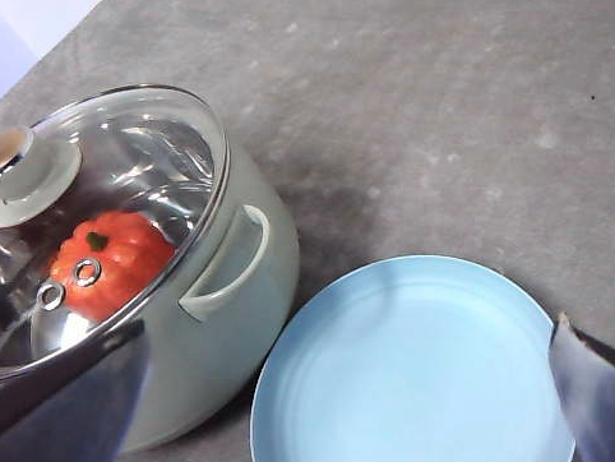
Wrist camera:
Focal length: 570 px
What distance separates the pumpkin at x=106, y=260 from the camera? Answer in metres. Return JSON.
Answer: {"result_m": 0.397}
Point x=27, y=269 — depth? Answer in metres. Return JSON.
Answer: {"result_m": 0.460}
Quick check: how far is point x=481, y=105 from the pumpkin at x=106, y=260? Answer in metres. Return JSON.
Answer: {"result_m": 0.333}
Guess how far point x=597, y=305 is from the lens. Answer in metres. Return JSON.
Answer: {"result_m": 0.355}
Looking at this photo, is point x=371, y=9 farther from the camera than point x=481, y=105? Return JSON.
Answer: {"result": true}
